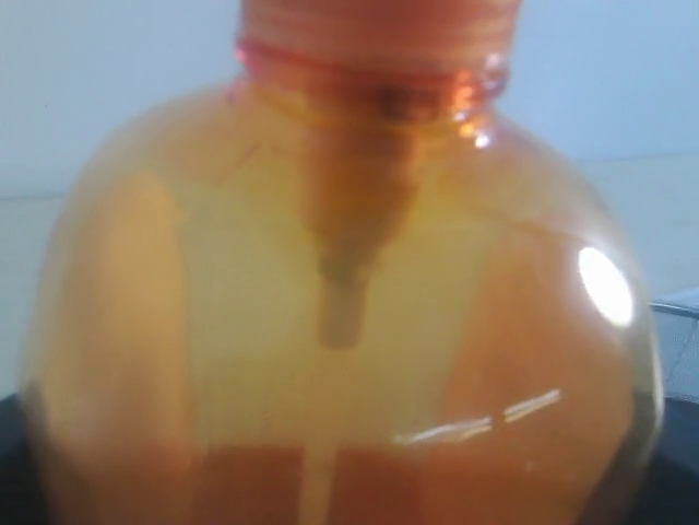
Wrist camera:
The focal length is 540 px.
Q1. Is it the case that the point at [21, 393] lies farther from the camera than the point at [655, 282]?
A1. No.

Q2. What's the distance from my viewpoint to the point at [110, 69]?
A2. Looks like 42 cm.

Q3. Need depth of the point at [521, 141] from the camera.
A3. Maybe 58 cm.

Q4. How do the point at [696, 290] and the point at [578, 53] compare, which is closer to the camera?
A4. I'd say the point at [696, 290].

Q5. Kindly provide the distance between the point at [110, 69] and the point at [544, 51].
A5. ~40 cm

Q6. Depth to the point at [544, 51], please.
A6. Estimated at 54 cm.

